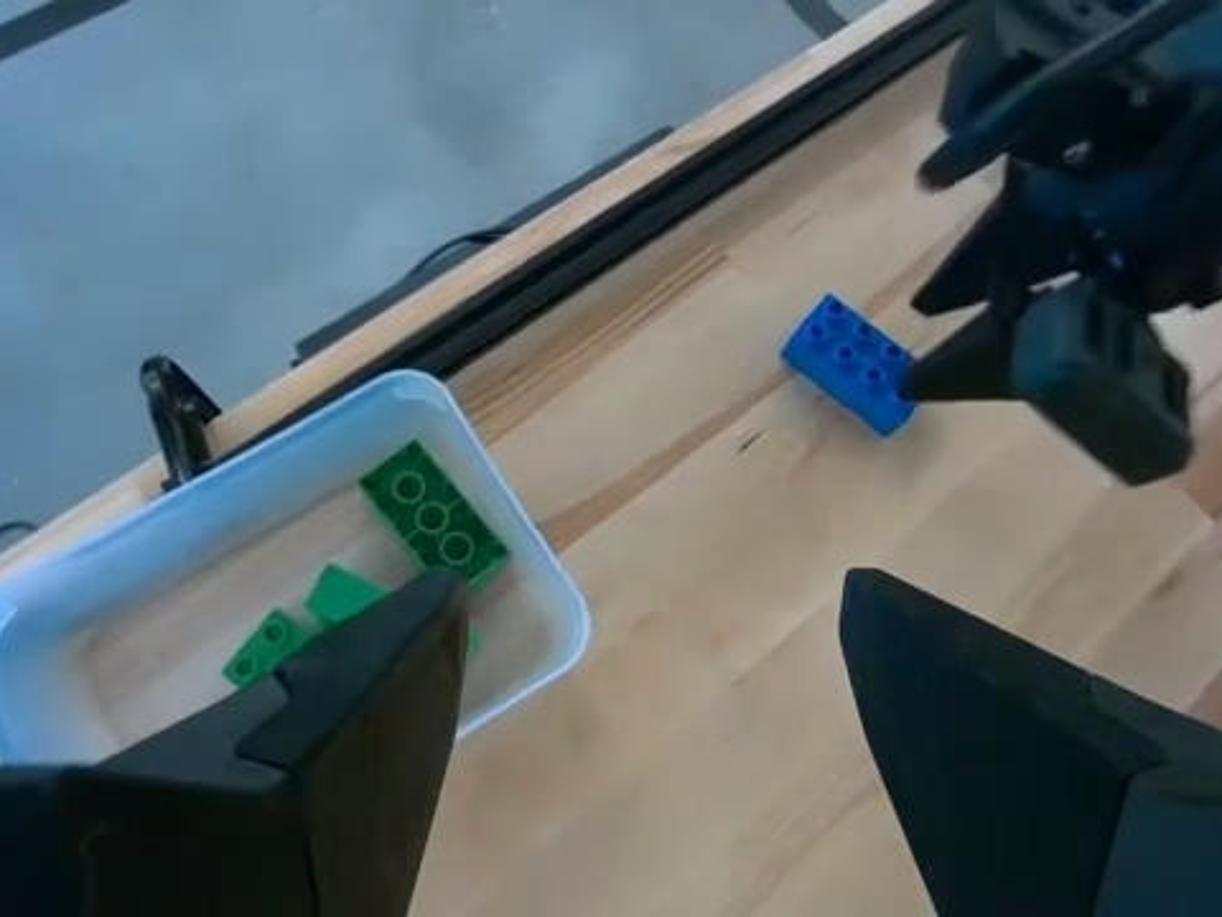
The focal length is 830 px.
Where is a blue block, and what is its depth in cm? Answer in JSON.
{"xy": [838, 352], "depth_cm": 37.7}
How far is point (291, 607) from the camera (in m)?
0.34
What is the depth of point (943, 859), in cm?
8.3
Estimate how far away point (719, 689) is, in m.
0.35
